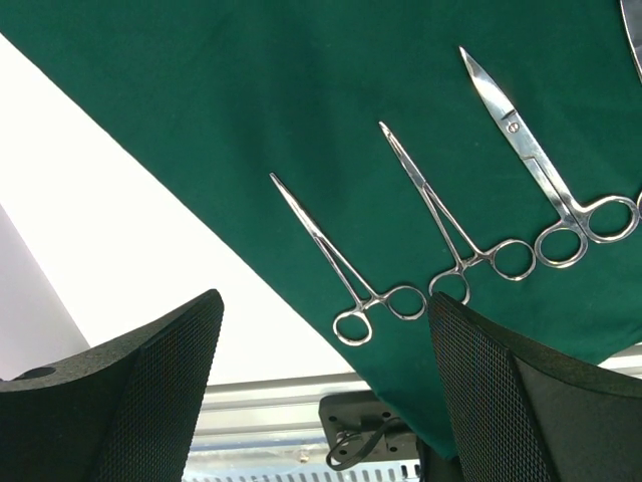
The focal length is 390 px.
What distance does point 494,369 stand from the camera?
0.089m

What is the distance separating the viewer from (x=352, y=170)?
0.209 metres

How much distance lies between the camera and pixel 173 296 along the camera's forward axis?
26.3 cm

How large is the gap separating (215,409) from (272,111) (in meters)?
0.237

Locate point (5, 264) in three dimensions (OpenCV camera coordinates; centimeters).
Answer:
(-21.7, 1.4, 26.0)

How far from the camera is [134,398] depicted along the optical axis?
0.080 metres

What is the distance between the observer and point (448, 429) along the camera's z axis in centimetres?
25.6

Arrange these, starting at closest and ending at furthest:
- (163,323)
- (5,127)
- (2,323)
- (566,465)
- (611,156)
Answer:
(566,465) → (163,323) → (611,156) → (5,127) → (2,323)

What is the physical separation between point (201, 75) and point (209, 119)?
0.021 meters

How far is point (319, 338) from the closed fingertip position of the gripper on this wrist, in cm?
12.8

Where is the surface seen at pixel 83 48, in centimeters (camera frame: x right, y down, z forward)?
(-12.0, -9.6, 19.0)

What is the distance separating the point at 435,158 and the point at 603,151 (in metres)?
0.083

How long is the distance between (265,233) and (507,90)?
147 millimetres

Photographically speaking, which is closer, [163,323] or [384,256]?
[163,323]

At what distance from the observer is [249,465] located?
0.337m

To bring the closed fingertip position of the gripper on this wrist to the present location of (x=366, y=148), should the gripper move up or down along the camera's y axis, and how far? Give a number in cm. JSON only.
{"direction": "up", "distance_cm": 7.0}

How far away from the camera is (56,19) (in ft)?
0.607

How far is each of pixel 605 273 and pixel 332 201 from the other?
16.4 cm

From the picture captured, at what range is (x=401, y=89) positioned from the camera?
18.8 cm

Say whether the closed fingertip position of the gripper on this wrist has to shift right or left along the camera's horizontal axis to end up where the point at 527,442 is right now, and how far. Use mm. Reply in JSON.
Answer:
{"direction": "right", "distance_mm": 40}

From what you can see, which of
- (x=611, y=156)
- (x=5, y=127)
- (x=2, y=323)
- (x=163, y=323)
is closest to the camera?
(x=163, y=323)

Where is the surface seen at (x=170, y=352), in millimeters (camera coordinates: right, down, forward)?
(-40, 27, 98)

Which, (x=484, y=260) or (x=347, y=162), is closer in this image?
(x=347, y=162)

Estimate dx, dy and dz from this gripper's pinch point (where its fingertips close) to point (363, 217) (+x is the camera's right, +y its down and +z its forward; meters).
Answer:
(0.021, -0.035, 0.073)

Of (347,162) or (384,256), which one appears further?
(384,256)

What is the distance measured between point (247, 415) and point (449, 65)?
0.282 meters

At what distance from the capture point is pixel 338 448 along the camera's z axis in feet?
1.023
